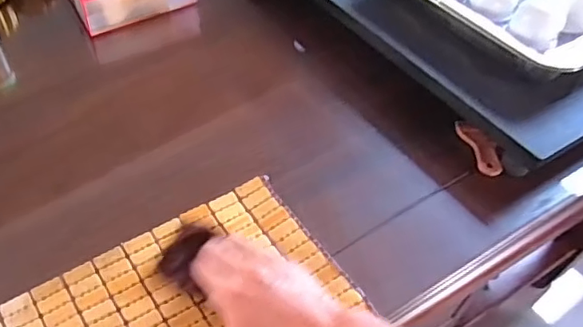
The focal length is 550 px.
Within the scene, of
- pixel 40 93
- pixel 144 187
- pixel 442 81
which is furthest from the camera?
pixel 40 93

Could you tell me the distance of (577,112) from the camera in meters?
0.653

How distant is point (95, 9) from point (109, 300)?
1.438 ft

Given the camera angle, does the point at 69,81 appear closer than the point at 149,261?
No

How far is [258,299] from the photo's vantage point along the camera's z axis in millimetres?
445

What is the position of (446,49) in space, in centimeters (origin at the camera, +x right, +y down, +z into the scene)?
(17.3, -12.9, 69.9)

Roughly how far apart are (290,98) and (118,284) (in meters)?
0.316

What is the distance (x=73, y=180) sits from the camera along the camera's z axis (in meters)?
0.642

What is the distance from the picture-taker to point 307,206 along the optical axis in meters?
0.613

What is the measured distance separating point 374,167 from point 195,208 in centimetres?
21.2

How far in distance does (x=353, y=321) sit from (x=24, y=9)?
0.756m

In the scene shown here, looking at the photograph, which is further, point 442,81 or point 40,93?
point 40,93

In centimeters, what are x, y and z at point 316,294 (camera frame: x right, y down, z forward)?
(1.8, 10.7, 44.8)

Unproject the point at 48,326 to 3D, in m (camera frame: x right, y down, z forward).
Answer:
(-0.232, 0.155, 0.483)

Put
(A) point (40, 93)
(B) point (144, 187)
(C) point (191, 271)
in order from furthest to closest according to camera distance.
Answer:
(A) point (40, 93)
(B) point (144, 187)
(C) point (191, 271)

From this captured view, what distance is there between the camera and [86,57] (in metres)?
0.847

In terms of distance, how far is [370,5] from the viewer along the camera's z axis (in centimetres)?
76.1

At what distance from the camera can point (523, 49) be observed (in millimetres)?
648

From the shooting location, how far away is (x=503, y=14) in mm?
699

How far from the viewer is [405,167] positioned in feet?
2.151

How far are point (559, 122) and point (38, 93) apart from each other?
2.290 feet

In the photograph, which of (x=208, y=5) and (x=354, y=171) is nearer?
(x=354, y=171)

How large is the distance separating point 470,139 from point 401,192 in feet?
0.330
